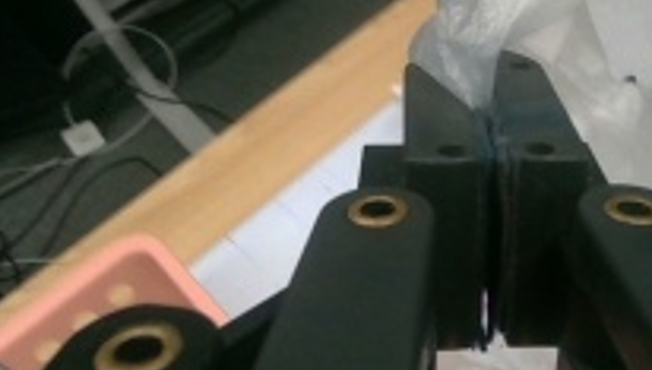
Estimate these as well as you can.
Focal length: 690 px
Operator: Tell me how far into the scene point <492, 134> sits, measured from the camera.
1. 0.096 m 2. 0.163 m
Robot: 1
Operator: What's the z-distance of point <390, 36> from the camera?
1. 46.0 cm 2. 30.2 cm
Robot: 1
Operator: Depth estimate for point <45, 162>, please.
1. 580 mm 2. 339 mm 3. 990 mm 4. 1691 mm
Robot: 4
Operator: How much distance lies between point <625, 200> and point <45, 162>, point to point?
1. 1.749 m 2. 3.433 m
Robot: 1
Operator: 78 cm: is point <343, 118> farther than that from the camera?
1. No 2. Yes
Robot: 1
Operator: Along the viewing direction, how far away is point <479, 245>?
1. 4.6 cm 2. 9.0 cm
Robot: 2
